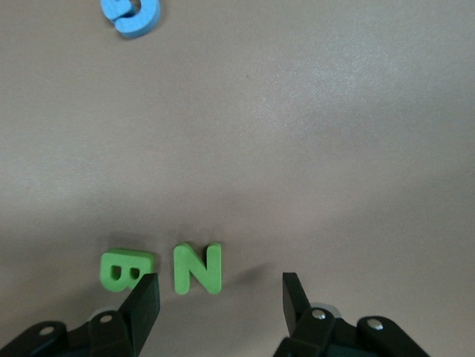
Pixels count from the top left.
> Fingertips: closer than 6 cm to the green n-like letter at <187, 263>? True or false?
true
